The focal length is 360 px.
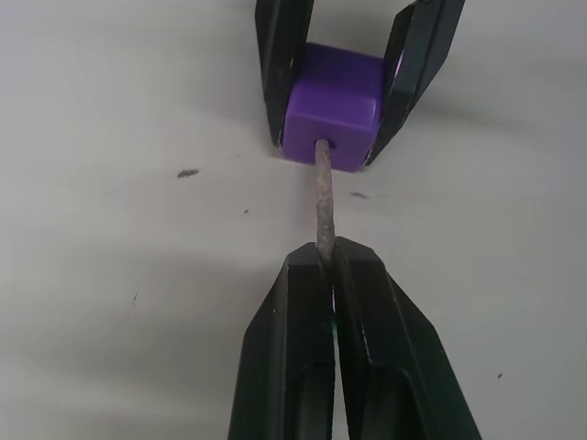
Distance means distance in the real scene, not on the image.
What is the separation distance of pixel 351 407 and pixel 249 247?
65 mm

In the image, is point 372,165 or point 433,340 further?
point 372,165

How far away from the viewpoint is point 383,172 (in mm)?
134

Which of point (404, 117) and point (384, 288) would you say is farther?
point (404, 117)

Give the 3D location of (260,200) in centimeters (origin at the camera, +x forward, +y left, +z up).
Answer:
(12.8, 1.2, 0.7)

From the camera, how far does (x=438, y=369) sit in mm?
60

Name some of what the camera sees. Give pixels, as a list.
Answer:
- lace (323, 197)

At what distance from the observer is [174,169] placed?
130mm

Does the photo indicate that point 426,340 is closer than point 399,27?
Yes

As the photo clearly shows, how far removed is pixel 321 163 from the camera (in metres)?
0.113

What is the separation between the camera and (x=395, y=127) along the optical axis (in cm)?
11.5

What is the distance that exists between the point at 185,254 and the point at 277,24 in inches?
2.94

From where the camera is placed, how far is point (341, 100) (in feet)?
0.363

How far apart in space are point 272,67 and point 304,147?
0.093 ft

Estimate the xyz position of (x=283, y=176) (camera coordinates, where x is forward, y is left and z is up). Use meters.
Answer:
(0.132, 0.004, 0.016)

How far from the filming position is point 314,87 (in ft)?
0.362

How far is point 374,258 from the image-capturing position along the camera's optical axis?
0.078 meters

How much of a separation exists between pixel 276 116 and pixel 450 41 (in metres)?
0.056
